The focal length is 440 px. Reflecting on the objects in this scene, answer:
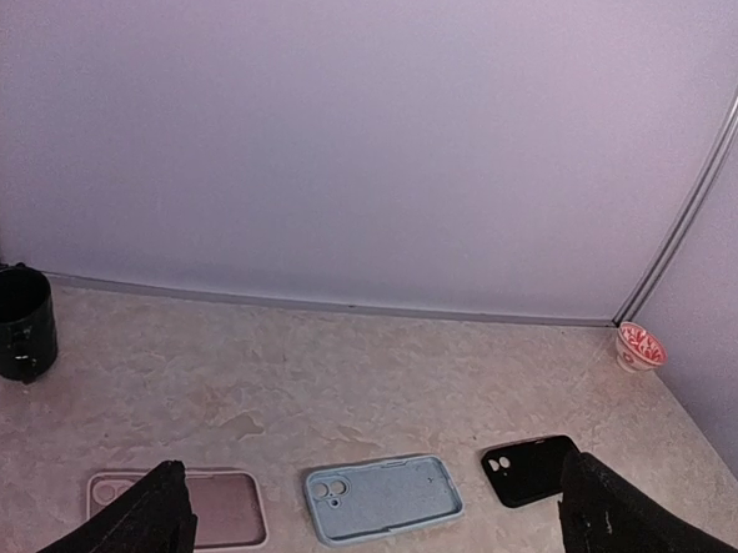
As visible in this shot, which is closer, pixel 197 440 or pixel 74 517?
pixel 74 517

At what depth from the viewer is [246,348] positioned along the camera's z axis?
0.498 meters

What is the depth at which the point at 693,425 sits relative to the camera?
0.628 m

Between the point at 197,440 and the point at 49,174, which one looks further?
the point at 49,174

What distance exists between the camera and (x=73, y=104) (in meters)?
0.390

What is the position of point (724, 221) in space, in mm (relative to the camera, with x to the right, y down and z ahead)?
(718, -107, 683)

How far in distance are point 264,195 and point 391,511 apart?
0.384 metres

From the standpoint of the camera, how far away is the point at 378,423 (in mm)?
469

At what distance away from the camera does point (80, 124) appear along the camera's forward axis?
40.6 centimetres

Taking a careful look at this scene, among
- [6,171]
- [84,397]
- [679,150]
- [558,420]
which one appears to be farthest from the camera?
[679,150]

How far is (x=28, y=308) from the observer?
368mm

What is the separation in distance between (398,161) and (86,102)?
1.269ft

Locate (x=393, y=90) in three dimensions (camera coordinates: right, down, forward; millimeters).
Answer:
(30, -220, 490)

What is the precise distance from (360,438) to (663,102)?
708mm

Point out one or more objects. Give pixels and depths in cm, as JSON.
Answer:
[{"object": "pink case", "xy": [229, 509], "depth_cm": 32.8}, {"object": "black cup", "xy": [15, 323], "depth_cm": 30.0}]

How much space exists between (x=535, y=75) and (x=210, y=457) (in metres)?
0.590

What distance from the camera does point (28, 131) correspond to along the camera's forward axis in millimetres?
387

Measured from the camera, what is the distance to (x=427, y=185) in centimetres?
57.9
